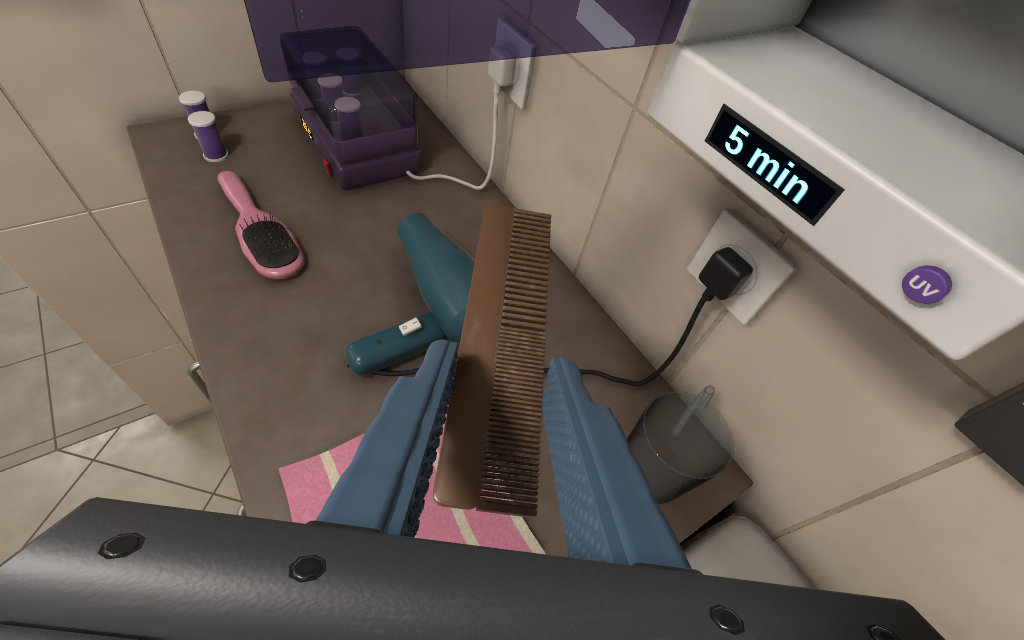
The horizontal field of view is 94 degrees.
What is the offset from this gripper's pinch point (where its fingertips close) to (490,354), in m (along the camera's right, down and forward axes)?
(-0.005, -0.008, 0.013)

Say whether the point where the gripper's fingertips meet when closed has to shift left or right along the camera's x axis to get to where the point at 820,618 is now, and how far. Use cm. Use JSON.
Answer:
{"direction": "right", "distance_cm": 5.0}

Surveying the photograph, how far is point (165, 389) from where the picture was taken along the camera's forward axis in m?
1.25

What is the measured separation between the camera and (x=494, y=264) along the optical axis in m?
0.26

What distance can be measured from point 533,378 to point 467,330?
0.04m

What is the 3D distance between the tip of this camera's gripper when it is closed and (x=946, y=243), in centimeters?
21.0

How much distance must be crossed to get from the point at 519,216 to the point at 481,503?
16.6cm

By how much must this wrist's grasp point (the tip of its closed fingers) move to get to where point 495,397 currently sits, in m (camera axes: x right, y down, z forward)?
(-0.002, 0.010, 0.001)

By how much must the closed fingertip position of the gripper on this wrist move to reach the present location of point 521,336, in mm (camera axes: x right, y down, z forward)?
(9, -16, 24)

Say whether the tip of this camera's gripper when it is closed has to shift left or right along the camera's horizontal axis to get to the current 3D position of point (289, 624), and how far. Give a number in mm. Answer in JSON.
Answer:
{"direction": "left", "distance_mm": 21}

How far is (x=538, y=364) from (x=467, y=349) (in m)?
0.03

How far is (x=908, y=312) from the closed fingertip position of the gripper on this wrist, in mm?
208

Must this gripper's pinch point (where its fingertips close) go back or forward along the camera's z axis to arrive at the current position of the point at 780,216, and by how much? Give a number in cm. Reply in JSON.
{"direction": "forward", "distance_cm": 7.2}

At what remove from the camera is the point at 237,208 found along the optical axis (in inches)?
26.60

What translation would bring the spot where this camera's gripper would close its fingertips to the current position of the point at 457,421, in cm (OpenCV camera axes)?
(-1.8, 1.8, -0.9)

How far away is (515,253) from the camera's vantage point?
266 millimetres

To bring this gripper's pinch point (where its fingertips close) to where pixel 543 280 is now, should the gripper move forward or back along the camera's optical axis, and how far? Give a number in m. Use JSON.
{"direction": "forward", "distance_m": 0.050}

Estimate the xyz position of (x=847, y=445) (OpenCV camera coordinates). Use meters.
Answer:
(0.305, 0.114, 0.438)

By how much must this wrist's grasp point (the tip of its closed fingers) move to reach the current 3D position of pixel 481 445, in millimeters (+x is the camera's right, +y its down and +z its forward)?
(-7, 27, -14)

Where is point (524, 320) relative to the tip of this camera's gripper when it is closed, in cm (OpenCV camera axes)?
(1.1, -2.4, 3.0)
